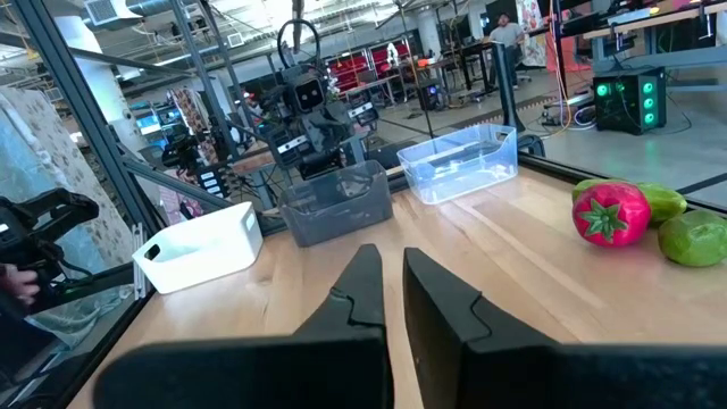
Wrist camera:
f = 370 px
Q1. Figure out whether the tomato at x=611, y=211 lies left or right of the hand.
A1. right

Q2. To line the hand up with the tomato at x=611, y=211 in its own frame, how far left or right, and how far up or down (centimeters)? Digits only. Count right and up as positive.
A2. (24.0, -8.2)

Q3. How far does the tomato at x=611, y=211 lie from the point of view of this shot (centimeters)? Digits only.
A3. 37.0

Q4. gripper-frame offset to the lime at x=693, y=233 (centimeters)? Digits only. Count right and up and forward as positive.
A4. (27.7, -8.1, 19.4)

